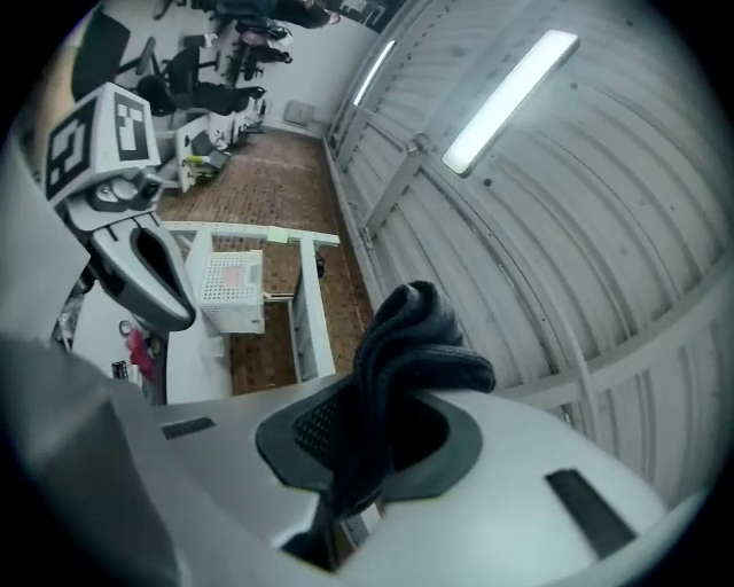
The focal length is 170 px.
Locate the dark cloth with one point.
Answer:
[407, 355]

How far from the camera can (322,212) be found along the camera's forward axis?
1.946 meters

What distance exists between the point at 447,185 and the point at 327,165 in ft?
8.439

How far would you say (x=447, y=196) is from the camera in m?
1.259

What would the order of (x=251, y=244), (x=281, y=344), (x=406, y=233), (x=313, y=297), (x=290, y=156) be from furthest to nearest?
(x=290, y=156)
(x=406, y=233)
(x=251, y=244)
(x=281, y=344)
(x=313, y=297)

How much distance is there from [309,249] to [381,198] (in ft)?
4.438

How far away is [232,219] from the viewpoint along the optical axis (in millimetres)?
1287

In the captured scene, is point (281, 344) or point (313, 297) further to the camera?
point (281, 344)

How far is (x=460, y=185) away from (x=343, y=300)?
4.324 feet

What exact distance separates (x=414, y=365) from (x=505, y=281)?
1.163m

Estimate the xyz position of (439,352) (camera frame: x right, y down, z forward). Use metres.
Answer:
(0.032, 0.030, 0.077)

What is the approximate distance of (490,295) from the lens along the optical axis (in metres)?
1.005

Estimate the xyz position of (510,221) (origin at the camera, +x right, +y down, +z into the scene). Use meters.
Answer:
(0.850, -0.412, 0.863)

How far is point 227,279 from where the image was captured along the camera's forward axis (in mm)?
492

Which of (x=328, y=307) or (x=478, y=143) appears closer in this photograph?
(x=478, y=143)

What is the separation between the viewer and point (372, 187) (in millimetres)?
2244

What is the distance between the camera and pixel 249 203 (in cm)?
147.6

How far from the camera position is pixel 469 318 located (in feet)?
3.695
